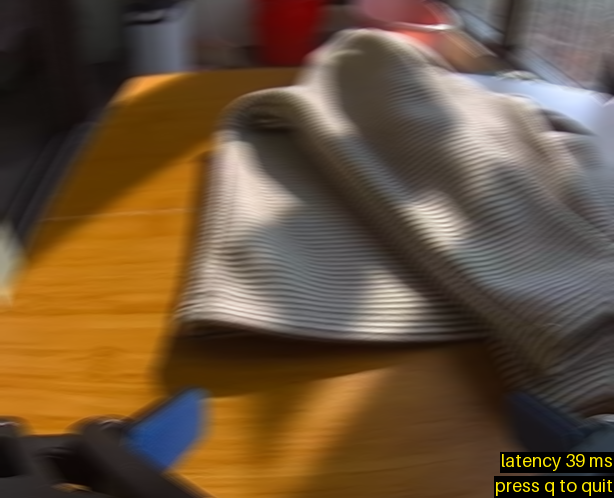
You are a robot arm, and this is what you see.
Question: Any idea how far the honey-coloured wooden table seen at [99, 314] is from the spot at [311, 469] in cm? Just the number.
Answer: 14.8

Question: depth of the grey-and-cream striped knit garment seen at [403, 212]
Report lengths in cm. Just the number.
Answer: 27.6

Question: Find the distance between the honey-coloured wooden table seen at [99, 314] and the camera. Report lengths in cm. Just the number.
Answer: 24.5

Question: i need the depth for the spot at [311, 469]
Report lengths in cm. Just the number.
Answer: 17.1

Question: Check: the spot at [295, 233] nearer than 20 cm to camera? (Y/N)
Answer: N

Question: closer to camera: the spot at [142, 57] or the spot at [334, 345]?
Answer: spot at [334, 345]

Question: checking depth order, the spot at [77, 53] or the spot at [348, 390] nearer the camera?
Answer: spot at [348, 390]

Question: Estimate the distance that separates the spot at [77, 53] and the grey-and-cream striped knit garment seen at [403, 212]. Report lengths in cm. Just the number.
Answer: 149.2

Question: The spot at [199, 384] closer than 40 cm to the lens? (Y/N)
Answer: Y

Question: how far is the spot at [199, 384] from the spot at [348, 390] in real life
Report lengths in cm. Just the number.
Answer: 6.8

